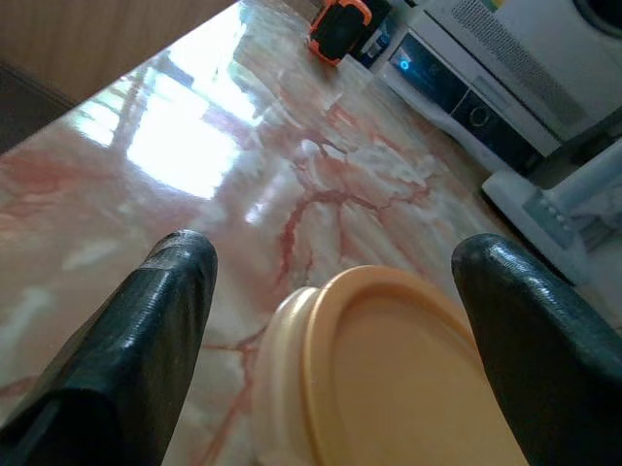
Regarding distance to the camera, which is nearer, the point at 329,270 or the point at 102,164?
the point at 102,164

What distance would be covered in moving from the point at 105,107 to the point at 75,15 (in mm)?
940

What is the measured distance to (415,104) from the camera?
0.83 m

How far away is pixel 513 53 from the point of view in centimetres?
77.3

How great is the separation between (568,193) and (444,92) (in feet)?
1.04

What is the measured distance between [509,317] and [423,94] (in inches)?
33.64

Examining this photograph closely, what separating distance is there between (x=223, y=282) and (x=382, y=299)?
7.6cm

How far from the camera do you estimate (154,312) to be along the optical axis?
6.6 centimetres

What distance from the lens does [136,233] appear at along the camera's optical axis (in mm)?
177

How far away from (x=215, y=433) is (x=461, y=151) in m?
0.74

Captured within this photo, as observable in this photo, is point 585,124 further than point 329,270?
Yes

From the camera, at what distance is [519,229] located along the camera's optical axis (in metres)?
0.63

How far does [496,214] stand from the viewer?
629mm

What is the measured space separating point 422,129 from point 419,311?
0.55 m

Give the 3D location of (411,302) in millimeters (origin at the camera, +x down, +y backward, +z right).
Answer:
(31, -181, 44)

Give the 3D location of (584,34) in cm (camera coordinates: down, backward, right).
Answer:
(-37.7, -73.5, 50.6)

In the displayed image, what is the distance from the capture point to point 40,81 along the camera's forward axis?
1.02 meters

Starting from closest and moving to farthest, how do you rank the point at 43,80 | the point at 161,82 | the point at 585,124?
the point at 161,82 < the point at 585,124 < the point at 43,80

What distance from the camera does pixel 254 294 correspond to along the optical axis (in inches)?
7.77

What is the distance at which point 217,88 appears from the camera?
0.32 metres

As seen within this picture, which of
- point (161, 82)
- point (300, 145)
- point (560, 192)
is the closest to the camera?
point (161, 82)

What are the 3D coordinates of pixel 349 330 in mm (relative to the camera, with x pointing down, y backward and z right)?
(36, -149, 13)

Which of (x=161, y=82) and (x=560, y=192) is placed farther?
(x=560, y=192)
